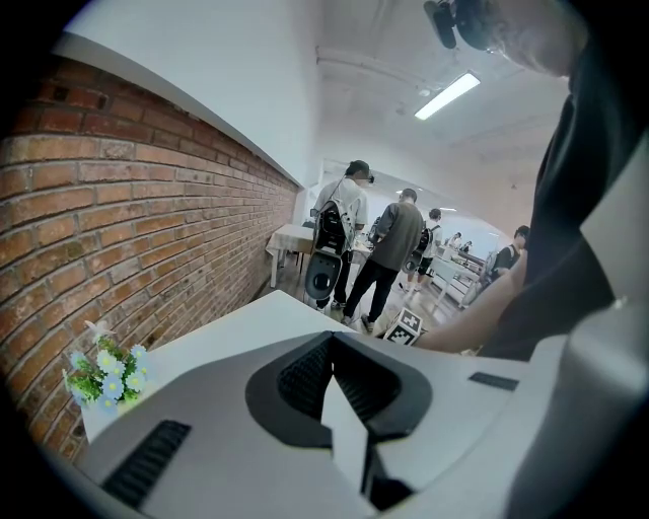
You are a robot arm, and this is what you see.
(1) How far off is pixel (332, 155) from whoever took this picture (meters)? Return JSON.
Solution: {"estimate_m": 2.74}
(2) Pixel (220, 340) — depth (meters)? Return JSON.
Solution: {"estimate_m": 0.38}
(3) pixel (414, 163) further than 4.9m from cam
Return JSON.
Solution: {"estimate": false}
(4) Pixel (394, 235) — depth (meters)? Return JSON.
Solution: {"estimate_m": 1.25}
